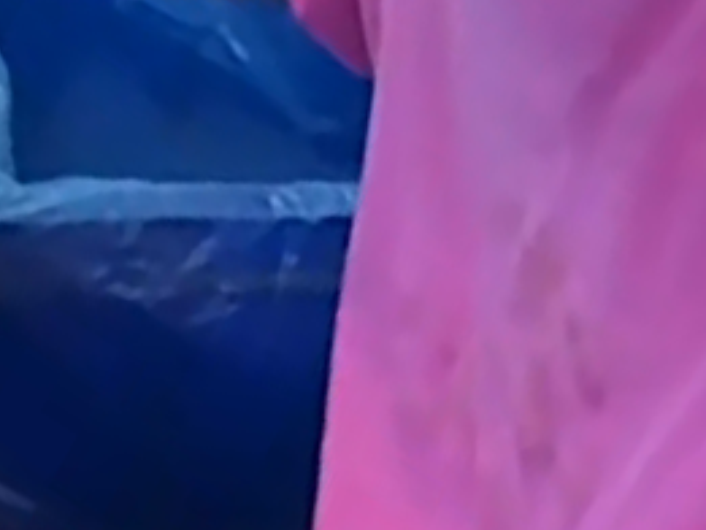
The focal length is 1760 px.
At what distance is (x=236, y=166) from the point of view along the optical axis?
107.9 centimetres

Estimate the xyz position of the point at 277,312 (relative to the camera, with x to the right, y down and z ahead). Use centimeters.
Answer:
(-3.1, 1.9, 70.8)

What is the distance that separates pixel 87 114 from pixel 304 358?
377 mm

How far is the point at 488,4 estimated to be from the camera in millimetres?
460

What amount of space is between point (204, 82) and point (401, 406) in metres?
0.510

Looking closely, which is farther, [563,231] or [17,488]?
[17,488]

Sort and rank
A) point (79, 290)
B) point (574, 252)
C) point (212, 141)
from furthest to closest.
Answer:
point (212, 141) > point (79, 290) > point (574, 252)

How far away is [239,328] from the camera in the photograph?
2.284 ft

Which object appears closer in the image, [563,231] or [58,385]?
[563,231]

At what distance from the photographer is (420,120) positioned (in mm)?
549

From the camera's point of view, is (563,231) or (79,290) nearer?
(563,231)

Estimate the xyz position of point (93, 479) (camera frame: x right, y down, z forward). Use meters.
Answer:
(-0.109, 0.090, 0.739)

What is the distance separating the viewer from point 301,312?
0.714 meters

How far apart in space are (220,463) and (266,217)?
0.415ft

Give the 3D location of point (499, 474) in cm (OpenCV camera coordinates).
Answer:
(3.9, 5.7, 49.0)

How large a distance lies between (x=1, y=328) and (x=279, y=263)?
112 millimetres

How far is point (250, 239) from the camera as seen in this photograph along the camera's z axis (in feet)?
2.243

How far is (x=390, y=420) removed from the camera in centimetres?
57.6

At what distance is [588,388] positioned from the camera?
412 millimetres

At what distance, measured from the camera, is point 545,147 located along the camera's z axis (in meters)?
0.423

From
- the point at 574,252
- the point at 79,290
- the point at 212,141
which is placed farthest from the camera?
the point at 212,141

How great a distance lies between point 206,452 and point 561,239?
13.97 inches

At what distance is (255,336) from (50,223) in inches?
3.87
